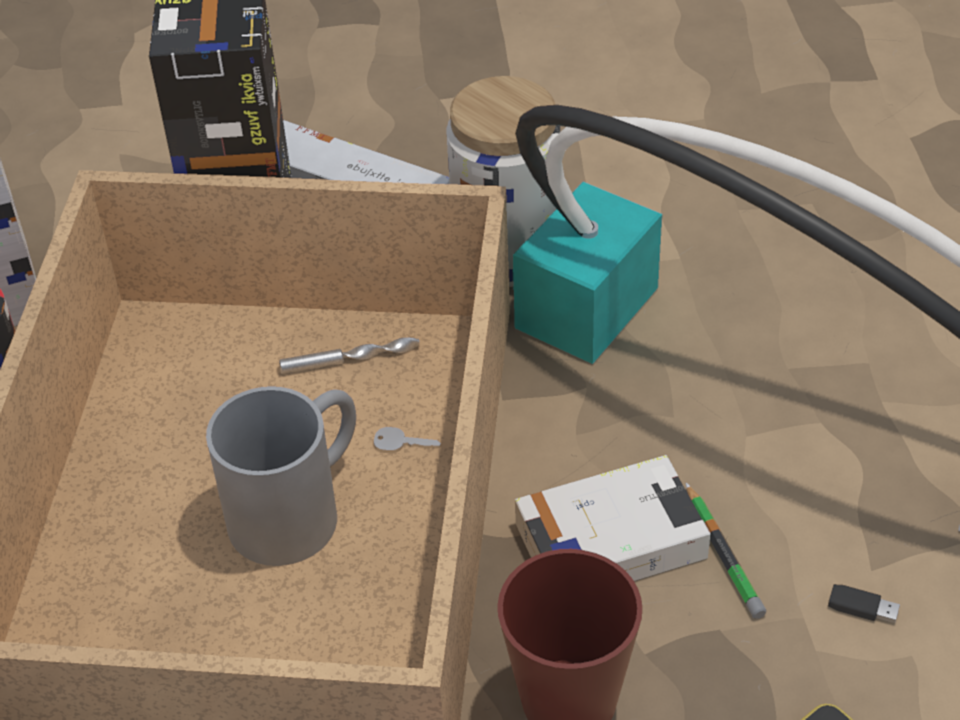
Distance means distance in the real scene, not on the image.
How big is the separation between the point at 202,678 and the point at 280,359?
0.344 meters

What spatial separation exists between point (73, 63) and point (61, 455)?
1.520 feet

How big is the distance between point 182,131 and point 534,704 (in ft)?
1.517

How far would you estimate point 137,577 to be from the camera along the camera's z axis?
110.0cm

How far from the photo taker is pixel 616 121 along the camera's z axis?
1033 mm

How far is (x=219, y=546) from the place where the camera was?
111.5 centimetres

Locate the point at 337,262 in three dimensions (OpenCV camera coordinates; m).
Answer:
(-0.102, -0.070, 1.226)

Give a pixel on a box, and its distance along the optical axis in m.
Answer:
(619, 519), 1.089 m

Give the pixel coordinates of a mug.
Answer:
(285, 496)

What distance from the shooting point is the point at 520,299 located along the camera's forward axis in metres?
1.218

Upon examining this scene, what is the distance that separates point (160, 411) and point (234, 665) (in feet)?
1.068

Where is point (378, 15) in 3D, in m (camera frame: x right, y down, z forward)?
(-0.090, -0.305, 1.519)

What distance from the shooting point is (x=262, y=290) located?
4.115ft

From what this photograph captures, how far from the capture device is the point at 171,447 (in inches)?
46.26

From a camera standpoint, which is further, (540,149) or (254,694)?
(540,149)

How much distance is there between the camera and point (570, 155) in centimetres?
137.8

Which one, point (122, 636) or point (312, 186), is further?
point (312, 186)

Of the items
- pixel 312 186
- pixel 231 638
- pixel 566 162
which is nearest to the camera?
pixel 231 638

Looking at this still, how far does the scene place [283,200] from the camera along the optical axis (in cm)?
118.7
